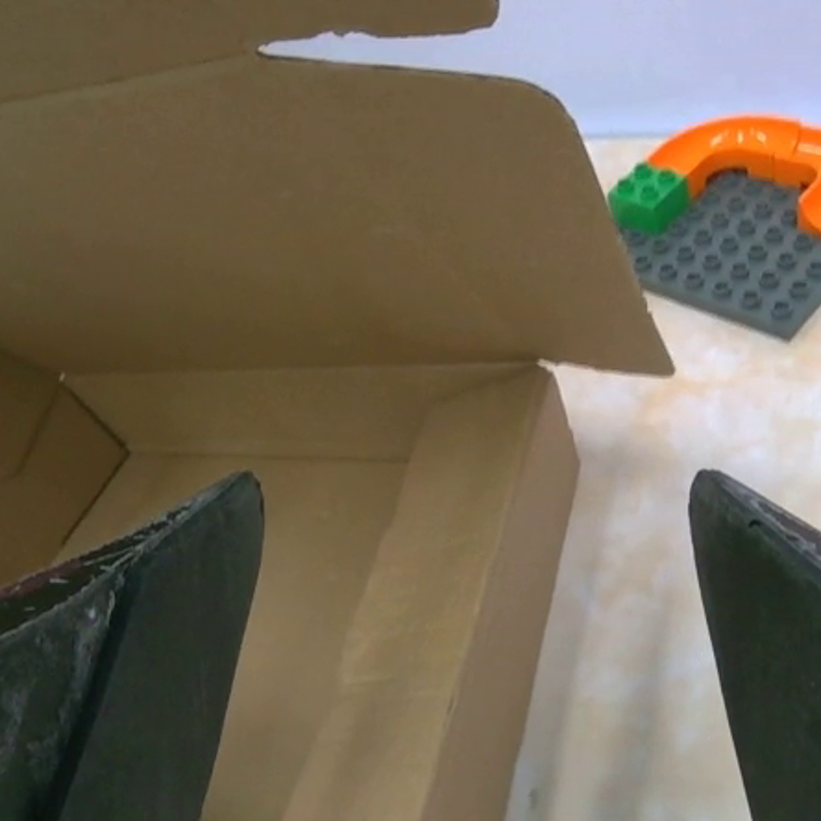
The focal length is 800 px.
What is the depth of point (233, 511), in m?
0.128
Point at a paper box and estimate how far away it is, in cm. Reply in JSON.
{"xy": [132, 257], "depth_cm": 25.4}
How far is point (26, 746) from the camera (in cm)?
7.2
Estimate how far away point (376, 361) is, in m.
0.315
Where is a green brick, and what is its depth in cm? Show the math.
Pixel: (648, 196)
Endpoints: (625, 177), (672, 220)
Size in the image = √((672 − 625)² + (220 − 177)²) = 64 px
Real size ≈ 3.5 cm
Depth = focal length × real size / size in the image = 800 × 3.5 / 64 = 43.8 cm
